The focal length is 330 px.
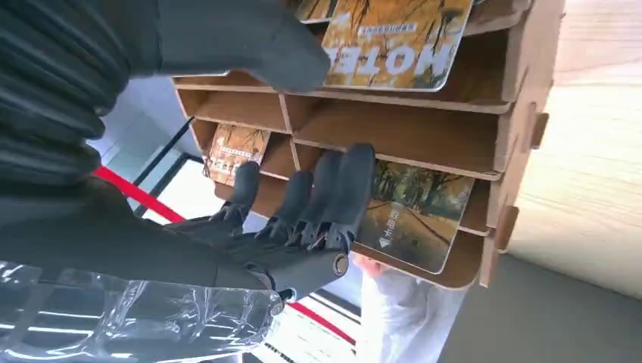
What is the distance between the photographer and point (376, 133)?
16.5cm

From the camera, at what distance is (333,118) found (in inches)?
7.15

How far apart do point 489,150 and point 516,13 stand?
2.16 inches

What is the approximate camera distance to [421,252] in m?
0.151

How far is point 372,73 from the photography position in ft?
0.423

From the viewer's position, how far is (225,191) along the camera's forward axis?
0.236 m

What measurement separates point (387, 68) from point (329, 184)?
61 mm

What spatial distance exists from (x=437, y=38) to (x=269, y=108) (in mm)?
112

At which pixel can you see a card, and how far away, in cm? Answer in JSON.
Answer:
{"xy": [417, 219], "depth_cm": 15.5}

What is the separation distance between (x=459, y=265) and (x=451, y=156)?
5.7 cm

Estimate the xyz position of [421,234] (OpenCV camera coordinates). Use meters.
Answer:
(0.047, 0.024, 0.153)

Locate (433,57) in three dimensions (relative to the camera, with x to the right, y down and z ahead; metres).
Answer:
(0.040, -0.045, 0.117)

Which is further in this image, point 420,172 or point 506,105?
point 420,172

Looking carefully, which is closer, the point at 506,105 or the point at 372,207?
the point at 506,105

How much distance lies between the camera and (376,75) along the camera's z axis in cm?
12.8

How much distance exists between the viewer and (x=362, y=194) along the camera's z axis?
0.153 metres

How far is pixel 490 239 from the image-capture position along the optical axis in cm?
14.6
